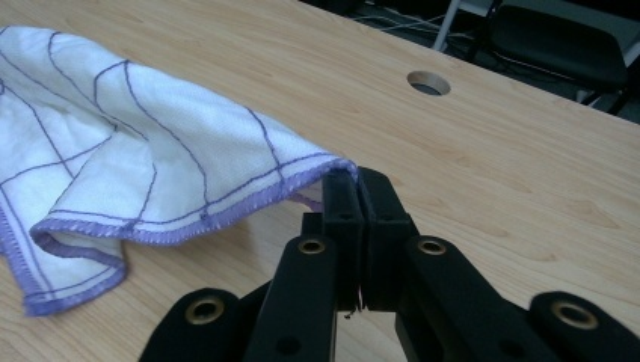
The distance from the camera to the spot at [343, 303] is 0.081 m.
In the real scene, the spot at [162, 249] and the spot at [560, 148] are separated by 0.357 m, point to point.
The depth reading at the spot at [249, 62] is 0.348 m.
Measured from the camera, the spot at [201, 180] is 0.160 m away.
